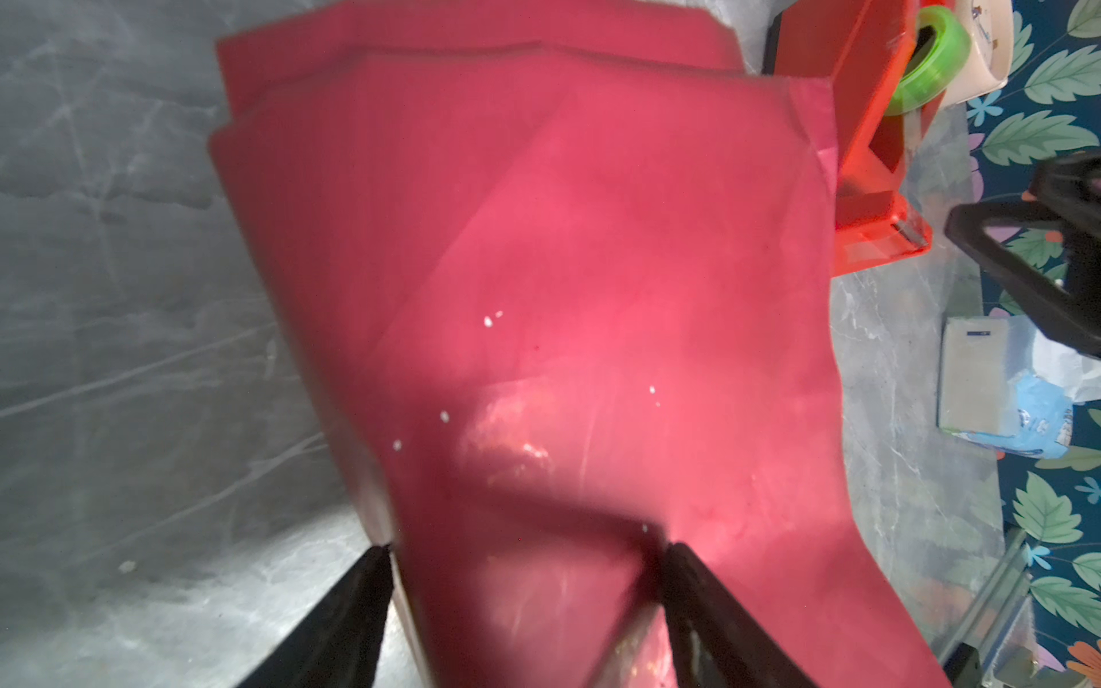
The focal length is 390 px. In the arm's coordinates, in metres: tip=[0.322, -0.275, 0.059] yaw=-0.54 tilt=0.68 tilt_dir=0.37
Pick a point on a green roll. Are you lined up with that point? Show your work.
Green roll: pixel (942, 51)
Going straight down, the gripper lands at: (528, 568)
Error right in the picture ≈ 0.256 m
Error up in the picture ≈ 0.211 m
Picture right, in the arm's axes = (cos(yaw), sin(yaw)) = (cos(-0.54), sin(-0.54)) = (0.858, -0.514)
Picture up, in the arm's axes = (-sin(yaw), cos(yaw)) = (0.514, 0.858)
Move = error right × picture right + error up × picture up = 0.256 × (0.858, -0.514) + 0.211 × (0.514, 0.858) = (0.328, 0.049) m
Goal = tip + move = (0.322, -0.275) + (0.328, 0.049) = (0.650, -0.226) m
Distance to move = √(0.328² + 0.049²) = 0.332 m
Lined up (within 0.02 m)? 0.332 ≥ 0.02, so no
